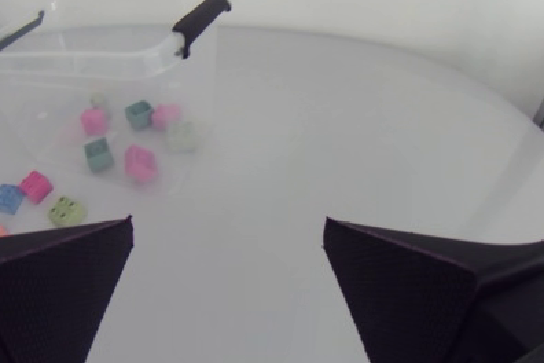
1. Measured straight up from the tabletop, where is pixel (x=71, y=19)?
14.6 cm.
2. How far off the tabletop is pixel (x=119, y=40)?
11.4 cm.
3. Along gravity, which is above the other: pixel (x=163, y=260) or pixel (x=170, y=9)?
Pixel (x=170, y=9).
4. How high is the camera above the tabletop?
26.5 cm.
